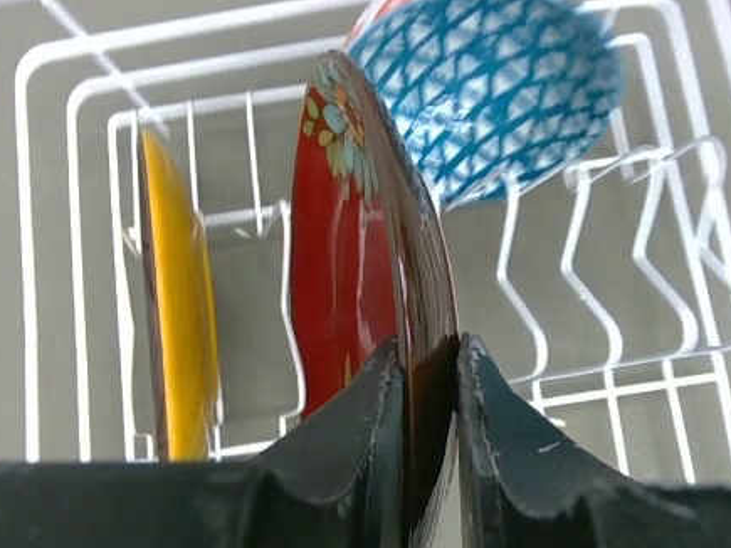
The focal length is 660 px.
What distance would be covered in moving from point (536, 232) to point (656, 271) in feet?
0.204

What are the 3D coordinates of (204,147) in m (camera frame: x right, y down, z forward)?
(-0.086, -0.068, 0.360)

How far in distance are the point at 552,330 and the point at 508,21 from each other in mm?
156

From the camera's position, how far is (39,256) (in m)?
0.362

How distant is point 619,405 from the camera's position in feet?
1.004

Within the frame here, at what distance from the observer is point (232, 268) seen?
346 millimetres

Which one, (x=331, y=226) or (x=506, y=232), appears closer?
(x=331, y=226)

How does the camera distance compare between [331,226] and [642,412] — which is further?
[642,412]

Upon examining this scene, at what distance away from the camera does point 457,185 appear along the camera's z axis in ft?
0.947

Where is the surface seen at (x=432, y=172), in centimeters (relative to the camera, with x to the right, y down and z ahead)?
(2.9, -4.4, 28.1)

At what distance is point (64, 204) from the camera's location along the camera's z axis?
36.6cm

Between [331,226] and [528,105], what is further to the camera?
[528,105]

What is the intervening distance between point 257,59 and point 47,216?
140mm

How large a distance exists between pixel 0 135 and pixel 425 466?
352 millimetres

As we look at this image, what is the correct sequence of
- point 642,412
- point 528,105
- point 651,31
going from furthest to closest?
point 651,31, point 642,412, point 528,105

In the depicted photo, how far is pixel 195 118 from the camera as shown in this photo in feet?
1.195

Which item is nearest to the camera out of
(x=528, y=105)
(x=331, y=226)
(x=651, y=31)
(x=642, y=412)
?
(x=331, y=226)

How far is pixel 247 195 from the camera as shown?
352mm

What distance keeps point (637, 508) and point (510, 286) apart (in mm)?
297

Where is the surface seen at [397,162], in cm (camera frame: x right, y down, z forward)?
(0.7, -2.3, 13.8)

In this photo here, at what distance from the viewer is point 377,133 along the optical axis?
14.2 cm

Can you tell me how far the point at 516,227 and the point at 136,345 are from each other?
0.202 m

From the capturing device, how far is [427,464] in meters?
0.122
